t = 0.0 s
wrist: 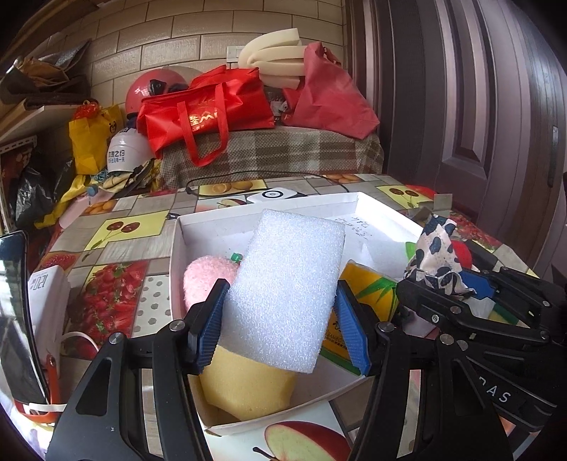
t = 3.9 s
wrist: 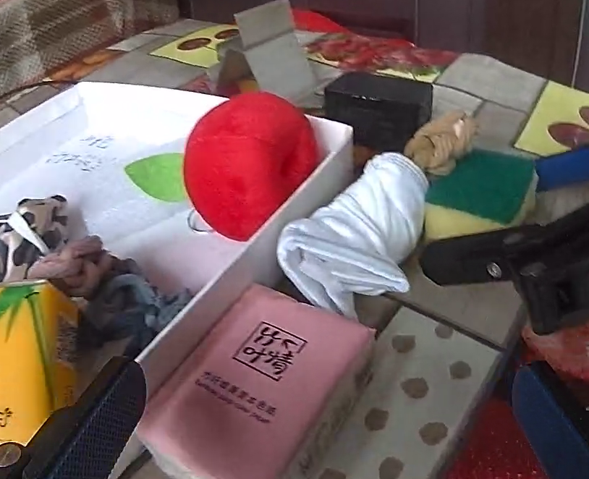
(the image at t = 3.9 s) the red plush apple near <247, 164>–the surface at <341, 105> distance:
11.9 cm
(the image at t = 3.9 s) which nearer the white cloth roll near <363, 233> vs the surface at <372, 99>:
The white cloth roll near <363, 233>
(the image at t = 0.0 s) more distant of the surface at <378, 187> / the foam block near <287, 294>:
The surface at <378, 187>
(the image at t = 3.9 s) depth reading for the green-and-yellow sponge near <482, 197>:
18.2 cm
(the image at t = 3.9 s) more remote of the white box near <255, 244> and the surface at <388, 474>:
The white box near <255, 244>
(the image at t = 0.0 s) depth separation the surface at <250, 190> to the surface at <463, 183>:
7.6 cm
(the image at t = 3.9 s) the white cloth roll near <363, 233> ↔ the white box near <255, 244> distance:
4.1 cm
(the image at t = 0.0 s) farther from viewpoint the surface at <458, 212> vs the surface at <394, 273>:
The surface at <458, 212>
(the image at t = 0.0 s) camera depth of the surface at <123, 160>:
55.8 cm
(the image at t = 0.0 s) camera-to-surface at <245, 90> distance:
51.5 cm
